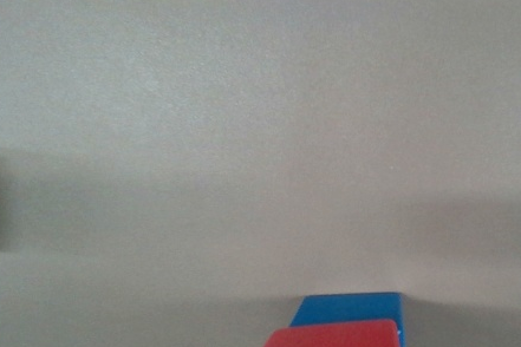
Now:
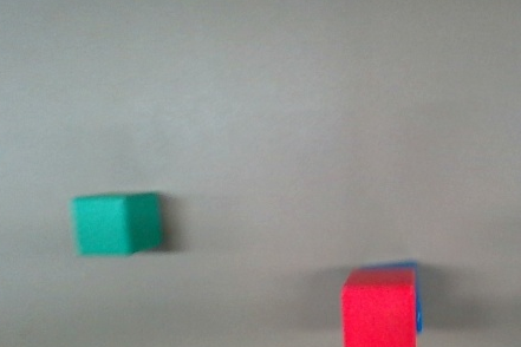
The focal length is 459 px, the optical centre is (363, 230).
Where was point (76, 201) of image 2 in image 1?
out of view
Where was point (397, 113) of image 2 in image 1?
[386, 36]
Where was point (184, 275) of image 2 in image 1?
[6, 291]
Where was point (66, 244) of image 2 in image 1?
out of view
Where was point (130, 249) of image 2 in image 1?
out of view
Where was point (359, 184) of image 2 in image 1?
[312, 157]
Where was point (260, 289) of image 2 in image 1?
[134, 323]
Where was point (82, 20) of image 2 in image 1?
out of view
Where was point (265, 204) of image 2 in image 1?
[146, 180]
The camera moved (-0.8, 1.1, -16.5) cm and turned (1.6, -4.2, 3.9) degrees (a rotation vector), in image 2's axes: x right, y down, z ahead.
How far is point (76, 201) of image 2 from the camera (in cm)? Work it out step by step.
Same point in image 1: out of view, so can't triangulate
Estimated depth ≈ 37.4 cm
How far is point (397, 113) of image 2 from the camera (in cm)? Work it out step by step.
Same point in image 1: (386, 36)
Lens distortion: small
With the camera's turn undone = (386, 36) rotated by (-1.6, 4.2, -3.9) degrees = (407, 48)
Disparity in y = 48 − 113 = -65 px
Pixels from centre = 48 − 230 = -182 px
Depth = (focal length × move down − pixels from centre × move ahead) / disparity = (459 × 1.1 − (-182) × (-16.5)) / (-65) = (504.9 − 3003) / (-65) = -2498.1 / (-65) = 38.4 cm
